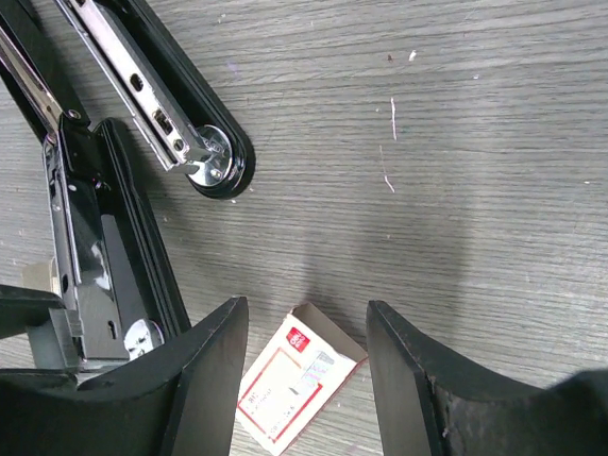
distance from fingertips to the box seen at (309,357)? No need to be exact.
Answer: The distance from the fingertips to the box seen at (309,357) is 4 cm.
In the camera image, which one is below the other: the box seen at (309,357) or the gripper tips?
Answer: The box seen at (309,357) appears below the gripper tips in the camera image.
